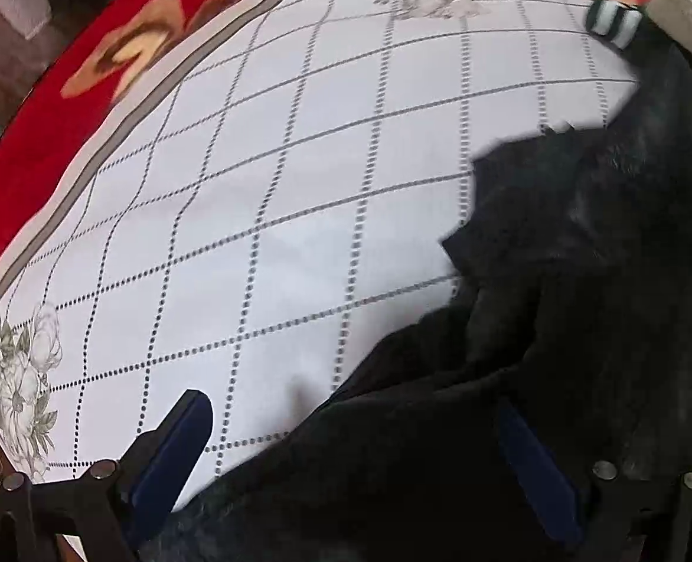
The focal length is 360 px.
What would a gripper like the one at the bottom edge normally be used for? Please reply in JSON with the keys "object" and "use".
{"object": "gripper", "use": "grasping and moving things"}
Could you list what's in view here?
There is a crumpled black cloth, a white covering with a dotted grid and grey flowers, a red patterned fabric, part of a black-and-white striped item, and the two gripper fingers.
Depth to the red flowered blanket @ (71, 126), please. I need it in inches.
approximately 10.0 inches
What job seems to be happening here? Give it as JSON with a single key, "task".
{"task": "handling or folding a piece of dark cloth"}
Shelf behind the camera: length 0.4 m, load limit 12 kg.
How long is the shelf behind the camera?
0.4 m
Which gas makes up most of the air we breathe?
Nitrogen
